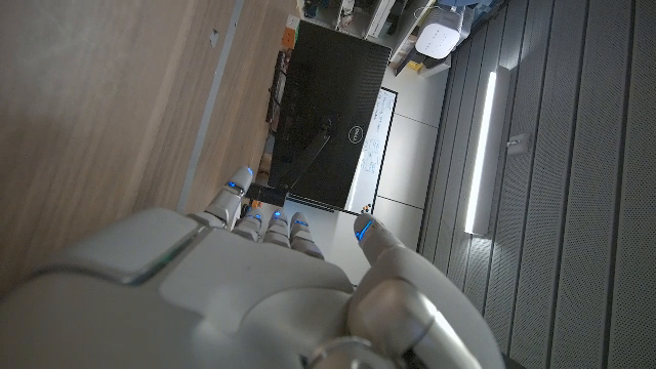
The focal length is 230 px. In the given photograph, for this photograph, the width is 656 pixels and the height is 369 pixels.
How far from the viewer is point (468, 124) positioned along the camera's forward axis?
78.38 inches

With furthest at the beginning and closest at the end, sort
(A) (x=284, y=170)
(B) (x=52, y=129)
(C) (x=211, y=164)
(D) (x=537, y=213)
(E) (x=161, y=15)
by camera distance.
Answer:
1. (D) (x=537, y=213)
2. (A) (x=284, y=170)
3. (C) (x=211, y=164)
4. (E) (x=161, y=15)
5. (B) (x=52, y=129)

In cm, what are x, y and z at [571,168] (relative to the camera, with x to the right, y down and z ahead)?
(133.9, -10.7, 122.7)

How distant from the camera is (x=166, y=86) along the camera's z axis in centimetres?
17.7

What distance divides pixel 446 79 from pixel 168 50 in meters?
2.812

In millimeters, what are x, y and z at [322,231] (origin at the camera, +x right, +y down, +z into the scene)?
(-12, 376, 2245)

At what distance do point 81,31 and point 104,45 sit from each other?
13 mm

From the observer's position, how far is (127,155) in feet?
0.509

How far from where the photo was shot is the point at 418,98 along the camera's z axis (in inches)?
92.84

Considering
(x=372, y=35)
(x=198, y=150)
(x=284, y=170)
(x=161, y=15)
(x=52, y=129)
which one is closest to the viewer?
(x=52, y=129)

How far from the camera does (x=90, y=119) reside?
4.81 inches

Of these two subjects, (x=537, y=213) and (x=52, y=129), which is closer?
(x=52, y=129)

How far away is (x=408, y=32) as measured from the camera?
1.847 meters

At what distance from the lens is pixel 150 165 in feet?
0.595

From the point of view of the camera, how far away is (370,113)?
892 millimetres

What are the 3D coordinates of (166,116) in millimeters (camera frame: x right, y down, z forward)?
(-129, -56, 186)

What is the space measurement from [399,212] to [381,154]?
2.071 feet

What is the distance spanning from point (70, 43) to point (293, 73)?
2.744ft

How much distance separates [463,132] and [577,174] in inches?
36.37

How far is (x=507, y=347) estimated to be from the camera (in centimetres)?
133.8

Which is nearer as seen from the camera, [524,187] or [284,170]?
[284,170]

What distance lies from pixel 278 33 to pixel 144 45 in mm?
428

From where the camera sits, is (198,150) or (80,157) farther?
(198,150)
